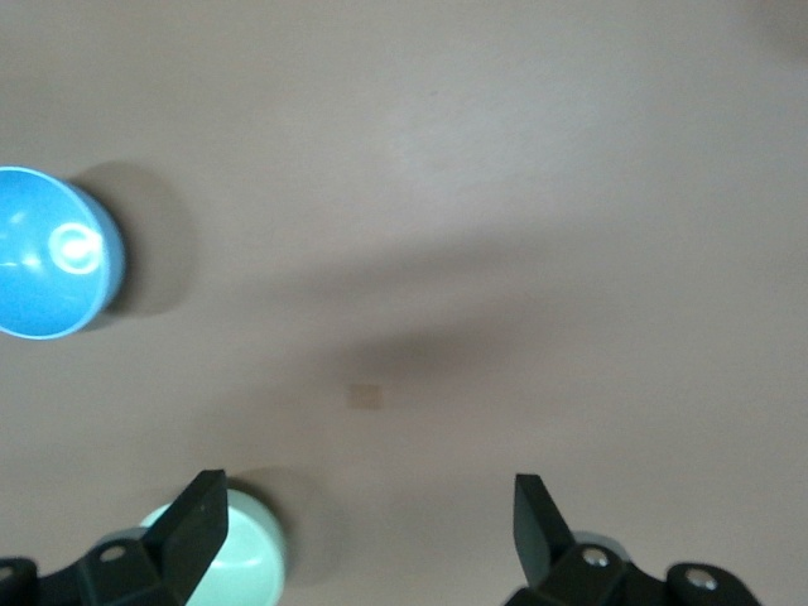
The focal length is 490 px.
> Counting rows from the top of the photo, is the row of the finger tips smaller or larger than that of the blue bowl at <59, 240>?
Larger.
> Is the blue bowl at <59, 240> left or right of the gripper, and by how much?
Left by 28.3 cm.
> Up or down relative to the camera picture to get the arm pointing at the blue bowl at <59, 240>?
Up.
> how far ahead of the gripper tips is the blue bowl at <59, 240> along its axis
26.3 cm.
